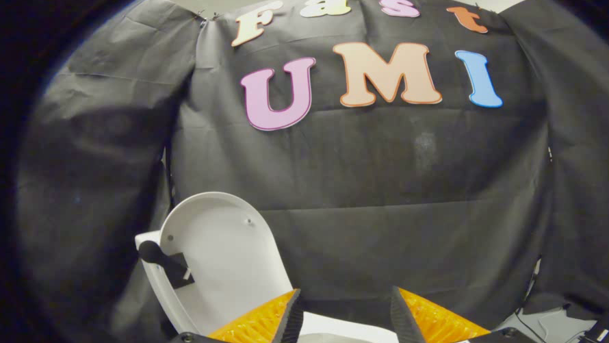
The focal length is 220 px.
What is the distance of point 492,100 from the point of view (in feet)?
1.873

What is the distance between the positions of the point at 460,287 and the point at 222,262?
2.654 feet

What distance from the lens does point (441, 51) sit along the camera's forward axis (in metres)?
0.621

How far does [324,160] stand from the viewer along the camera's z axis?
2.465 feet

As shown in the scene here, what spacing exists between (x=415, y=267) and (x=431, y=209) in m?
0.243

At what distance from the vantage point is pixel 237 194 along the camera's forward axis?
32.25 inches

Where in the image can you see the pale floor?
[543,331]

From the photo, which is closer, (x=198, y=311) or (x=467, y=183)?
(x=198, y=311)

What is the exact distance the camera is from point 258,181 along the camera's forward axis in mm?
807

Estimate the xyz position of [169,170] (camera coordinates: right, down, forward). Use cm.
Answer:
(-60.1, -3.5, 86.3)

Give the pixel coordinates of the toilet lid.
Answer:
(225,259)

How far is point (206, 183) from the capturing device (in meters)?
0.839

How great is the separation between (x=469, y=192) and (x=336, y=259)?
0.550 metres

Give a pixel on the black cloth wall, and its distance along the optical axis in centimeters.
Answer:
[399, 184], 68.4 centimeters

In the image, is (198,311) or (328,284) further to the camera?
(328,284)

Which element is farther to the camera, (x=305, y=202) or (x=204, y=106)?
(x=204, y=106)

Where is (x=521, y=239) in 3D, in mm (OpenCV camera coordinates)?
(791, 255, 494)

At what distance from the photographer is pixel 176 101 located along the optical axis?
84.7 centimetres

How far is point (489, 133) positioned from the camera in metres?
0.587

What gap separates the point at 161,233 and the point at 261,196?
0.462m
